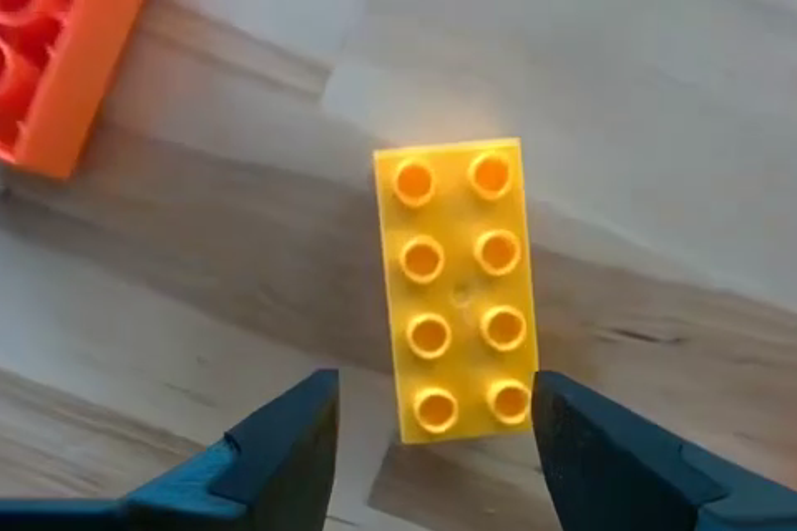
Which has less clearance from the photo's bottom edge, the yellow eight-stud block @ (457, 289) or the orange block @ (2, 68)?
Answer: the yellow eight-stud block
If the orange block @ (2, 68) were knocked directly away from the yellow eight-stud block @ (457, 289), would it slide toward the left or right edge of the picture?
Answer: left
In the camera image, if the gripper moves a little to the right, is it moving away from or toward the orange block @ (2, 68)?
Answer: away from
